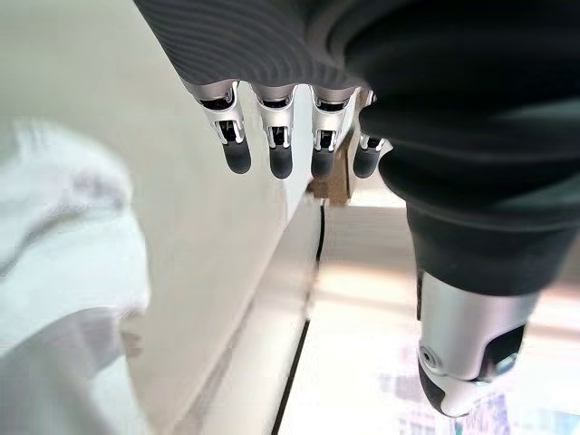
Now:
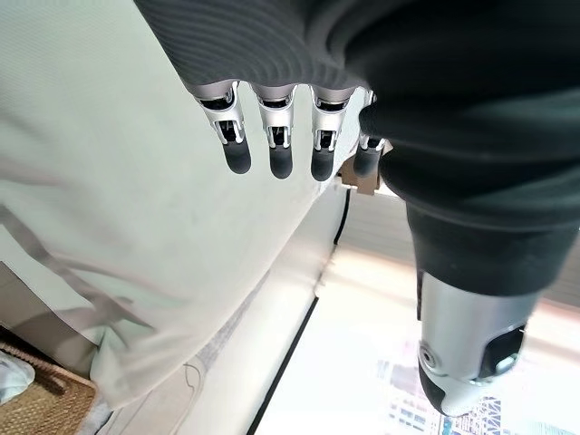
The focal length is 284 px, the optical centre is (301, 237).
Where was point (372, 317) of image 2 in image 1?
[366, 329]
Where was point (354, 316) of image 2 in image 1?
[348, 331]
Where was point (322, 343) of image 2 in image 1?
[320, 365]
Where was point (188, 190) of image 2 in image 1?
[142, 243]
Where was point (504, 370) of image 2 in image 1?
on the gripper
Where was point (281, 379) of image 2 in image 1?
[283, 410]
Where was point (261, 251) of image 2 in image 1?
[235, 288]
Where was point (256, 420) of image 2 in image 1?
out of view
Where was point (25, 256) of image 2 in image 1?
out of view
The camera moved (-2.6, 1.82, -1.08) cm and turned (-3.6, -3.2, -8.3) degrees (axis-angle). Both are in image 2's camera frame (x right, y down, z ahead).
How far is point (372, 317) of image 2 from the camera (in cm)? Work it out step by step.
In image 1: (366, 329)
Lens distortion: small
Without the rotation = (366, 329) rotated by (3.6, 3.2, 8.3) degrees = (369, 320)
Parallax in x = 369 − 372 = -3 px, too small to triangulate
Depth ≈ 241.1 cm
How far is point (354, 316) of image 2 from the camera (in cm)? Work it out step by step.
In image 1: (348, 331)
Lens distortion: small
Without the rotation = (348, 331) rotated by (3.6, 3.2, 8.3) degrees = (351, 319)
Parallax in x = 351 − 354 = -3 px, too small to triangulate
Depth ≈ 242.5 cm
